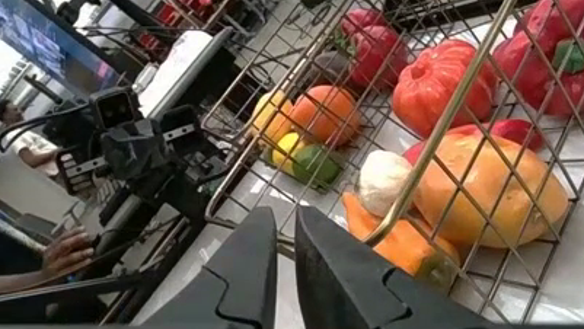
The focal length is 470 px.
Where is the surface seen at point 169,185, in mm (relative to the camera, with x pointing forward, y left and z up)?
(742, 197, -34)

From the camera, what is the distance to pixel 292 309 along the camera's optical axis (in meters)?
0.41

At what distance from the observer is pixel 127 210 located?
1.04 meters

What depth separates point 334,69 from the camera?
56.0cm

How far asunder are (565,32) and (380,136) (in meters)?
0.21

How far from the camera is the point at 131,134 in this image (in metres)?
0.55

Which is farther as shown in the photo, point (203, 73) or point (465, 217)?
point (203, 73)

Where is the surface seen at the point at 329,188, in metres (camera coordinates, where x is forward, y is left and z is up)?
(0.501, -0.037, -0.025)

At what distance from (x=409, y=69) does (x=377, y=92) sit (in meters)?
0.17

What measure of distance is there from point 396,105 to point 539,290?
7.00 inches

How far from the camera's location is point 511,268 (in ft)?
0.93

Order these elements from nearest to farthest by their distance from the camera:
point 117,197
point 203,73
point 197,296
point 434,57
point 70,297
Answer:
1. point 197,296
2. point 434,57
3. point 70,297
4. point 117,197
5. point 203,73

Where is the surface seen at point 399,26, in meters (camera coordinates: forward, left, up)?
(0.636, -0.140, 0.182)

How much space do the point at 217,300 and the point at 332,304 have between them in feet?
0.07

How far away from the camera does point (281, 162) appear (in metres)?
0.54

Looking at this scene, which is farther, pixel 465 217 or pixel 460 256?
pixel 460 256

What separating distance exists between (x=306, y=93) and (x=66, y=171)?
29.5 centimetres

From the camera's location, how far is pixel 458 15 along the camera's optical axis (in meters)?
0.53

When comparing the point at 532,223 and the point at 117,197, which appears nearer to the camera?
the point at 532,223

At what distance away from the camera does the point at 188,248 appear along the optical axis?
748 millimetres

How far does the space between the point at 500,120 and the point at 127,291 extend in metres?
0.62

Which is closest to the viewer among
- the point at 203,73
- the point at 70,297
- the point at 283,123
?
the point at 283,123

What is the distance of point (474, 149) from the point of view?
0.918 ft
